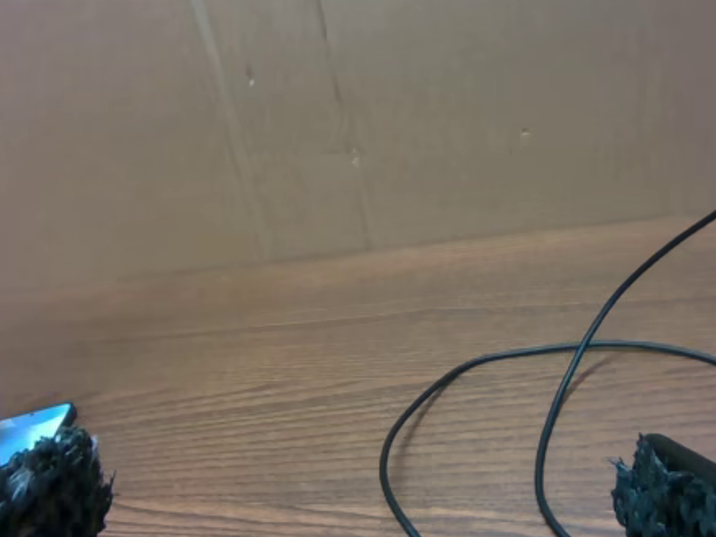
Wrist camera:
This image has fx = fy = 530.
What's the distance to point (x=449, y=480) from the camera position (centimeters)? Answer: 32
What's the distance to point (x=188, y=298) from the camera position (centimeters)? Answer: 65
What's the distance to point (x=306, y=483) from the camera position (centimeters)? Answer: 35
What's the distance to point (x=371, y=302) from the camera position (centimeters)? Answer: 54
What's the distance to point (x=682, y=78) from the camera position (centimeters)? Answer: 50
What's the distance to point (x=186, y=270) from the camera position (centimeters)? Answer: 74
